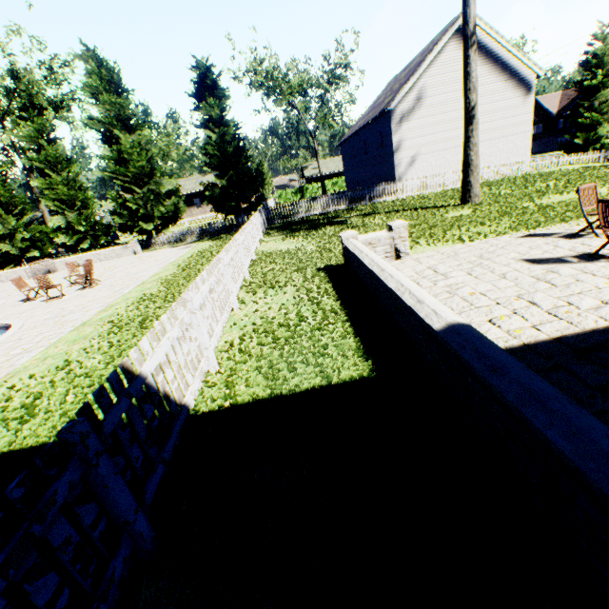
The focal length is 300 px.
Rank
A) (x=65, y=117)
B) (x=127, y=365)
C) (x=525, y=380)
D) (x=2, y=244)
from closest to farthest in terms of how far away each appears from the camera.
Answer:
(x=525, y=380), (x=127, y=365), (x=2, y=244), (x=65, y=117)

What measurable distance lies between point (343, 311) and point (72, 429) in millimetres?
4704

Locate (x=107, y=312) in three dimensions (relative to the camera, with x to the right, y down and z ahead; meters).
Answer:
(-6.25, 0.26, 9.64)

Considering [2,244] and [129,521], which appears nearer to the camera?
[129,521]

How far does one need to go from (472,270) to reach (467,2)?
40.5ft

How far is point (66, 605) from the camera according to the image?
1.77 m

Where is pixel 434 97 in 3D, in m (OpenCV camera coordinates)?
(8.98, -14.32, 21.06)

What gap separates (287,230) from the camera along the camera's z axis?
722 inches

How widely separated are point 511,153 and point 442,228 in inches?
715

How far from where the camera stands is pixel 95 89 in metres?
20.7

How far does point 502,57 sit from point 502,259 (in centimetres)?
2249

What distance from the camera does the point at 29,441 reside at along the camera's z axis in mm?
4195

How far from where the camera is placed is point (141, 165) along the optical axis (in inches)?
879

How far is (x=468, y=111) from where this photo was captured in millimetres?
12875

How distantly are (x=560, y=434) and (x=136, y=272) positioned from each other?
16788 millimetres

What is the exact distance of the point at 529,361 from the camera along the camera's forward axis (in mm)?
3643

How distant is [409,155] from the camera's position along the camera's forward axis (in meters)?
22.3

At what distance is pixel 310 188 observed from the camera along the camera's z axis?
150ft

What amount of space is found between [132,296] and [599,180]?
19.7 m

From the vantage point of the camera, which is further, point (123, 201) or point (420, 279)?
point (123, 201)

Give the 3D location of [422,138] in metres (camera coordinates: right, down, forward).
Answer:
(8.47, -11.96, 21.94)

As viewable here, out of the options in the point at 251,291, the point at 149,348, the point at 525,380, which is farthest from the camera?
the point at 251,291

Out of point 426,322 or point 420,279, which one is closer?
point 426,322
